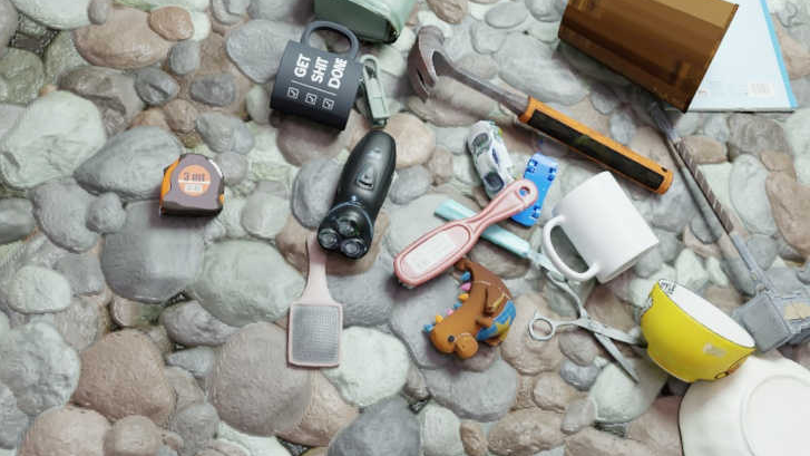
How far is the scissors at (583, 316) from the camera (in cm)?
104.8
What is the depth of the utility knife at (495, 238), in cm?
104.5
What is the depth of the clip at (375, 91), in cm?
106.6
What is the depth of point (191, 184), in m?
0.945
